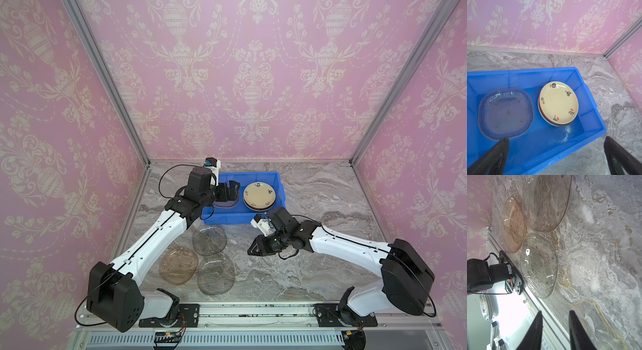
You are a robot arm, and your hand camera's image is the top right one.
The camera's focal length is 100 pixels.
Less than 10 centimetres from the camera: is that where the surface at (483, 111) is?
no

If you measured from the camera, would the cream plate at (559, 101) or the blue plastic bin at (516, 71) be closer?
the blue plastic bin

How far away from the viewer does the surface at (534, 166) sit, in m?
approximately 0.21 metres

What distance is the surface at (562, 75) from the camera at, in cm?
approximately 39 centimetres

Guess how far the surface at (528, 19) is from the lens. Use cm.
approximately 38 centimetres

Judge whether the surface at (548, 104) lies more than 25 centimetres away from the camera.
yes

